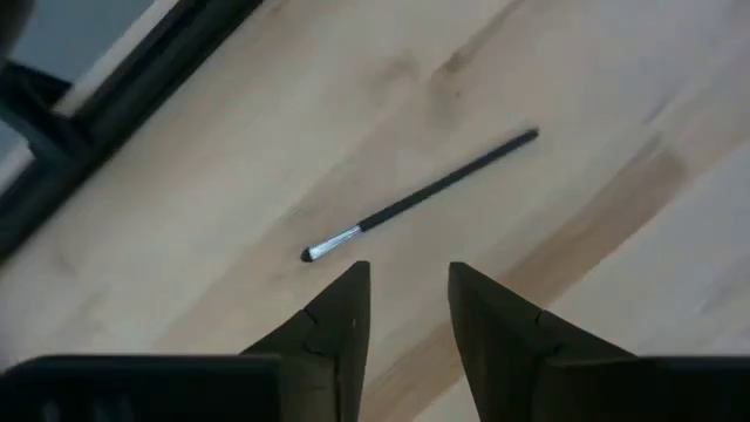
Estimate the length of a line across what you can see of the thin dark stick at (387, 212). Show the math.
Actual size ≈ 13.9 cm
Endpoints: (303, 258), (538, 132)
Size in the image = √((538 - 303)² + (258 - 132)²) = 267 px
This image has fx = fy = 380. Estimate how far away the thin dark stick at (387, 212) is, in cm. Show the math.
Distance from the camera = focal length × actual size / size in the image = 380 × 13.9 / 267 = 19.8 cm
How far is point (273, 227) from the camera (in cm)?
20.8
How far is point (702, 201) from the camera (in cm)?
18.7
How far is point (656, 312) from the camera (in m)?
0.19
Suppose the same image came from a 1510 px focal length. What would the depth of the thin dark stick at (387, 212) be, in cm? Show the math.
Distance from the camera = focal length × actual size / size in the image = 1510 × 13.9 / 267 = 78.6 cm
